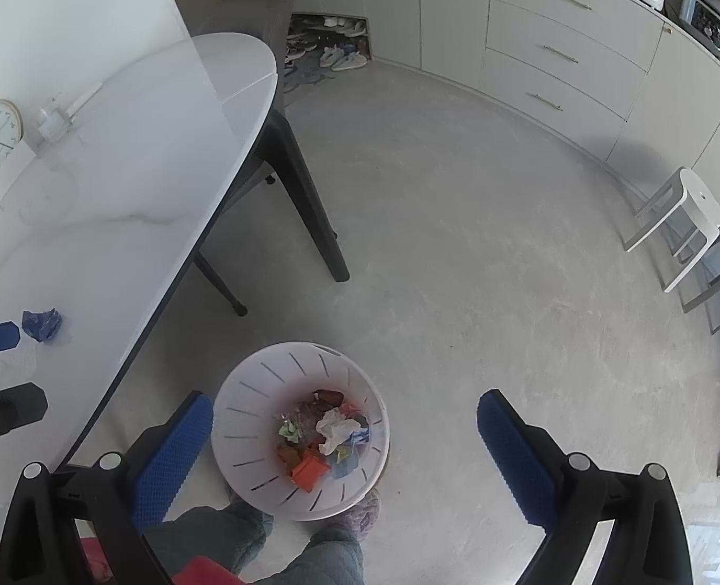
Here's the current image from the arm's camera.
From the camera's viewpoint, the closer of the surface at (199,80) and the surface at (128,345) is the surface at (128,345).
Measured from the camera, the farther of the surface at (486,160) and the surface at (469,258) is the surface at (486,160).
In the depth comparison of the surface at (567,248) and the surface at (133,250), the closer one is the surface at (133,250).
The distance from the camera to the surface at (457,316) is 979 mm.
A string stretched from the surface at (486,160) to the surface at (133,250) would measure 1386 mm.
